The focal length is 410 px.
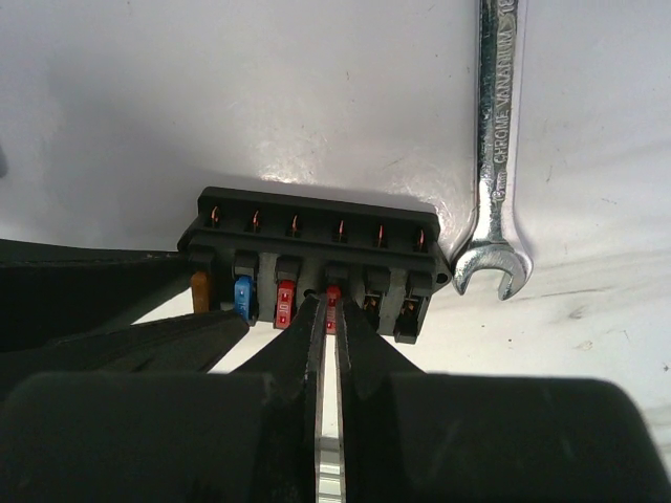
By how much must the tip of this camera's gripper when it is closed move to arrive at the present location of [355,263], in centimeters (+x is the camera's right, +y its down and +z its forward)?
(1.2, -1.5, 0.1)

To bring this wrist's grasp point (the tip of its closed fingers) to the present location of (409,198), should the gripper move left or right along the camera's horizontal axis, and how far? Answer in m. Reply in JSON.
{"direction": "right", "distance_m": 0.033}

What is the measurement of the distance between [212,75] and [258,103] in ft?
0.056

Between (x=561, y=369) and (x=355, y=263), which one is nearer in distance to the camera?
(x=355, y=263)

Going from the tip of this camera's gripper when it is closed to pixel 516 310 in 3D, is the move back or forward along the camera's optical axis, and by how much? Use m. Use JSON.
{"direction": "forward", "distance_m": 0.044}

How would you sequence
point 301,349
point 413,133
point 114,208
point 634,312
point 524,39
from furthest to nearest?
point 634,312
point 114,208
point 413,133
point 524,39
point 301,349

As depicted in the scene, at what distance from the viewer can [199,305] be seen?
153 millimetres

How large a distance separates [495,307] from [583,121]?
0.088m

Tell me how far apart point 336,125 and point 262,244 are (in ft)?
0.164

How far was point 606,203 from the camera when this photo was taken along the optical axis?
0.159 m

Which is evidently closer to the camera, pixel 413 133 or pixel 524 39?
pixel 524 39

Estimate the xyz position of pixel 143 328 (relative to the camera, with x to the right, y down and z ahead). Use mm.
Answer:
(-59, 22, 123)

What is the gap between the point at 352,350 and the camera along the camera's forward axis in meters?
0.091

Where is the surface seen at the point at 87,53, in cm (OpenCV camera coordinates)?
(-8.3, -6.7, 13.5)

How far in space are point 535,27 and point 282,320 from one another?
0.421 ft

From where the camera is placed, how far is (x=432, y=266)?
151mm

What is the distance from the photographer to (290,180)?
0.159 meters

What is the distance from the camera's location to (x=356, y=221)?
159mm

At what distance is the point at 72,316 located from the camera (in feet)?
0.477

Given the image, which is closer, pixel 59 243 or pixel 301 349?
pixel 301 349

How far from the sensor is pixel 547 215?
16.3 cm

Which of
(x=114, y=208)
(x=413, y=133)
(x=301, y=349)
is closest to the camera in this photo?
(x=301, y=349)

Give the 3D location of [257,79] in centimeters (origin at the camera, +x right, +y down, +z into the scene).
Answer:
(-2.7, -5.9, 13.8)

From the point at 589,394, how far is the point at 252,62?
0.443 feet

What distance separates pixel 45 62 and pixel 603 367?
0.912 feet

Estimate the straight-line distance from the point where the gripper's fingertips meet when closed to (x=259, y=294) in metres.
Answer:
0.028

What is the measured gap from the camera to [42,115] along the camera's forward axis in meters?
0.148
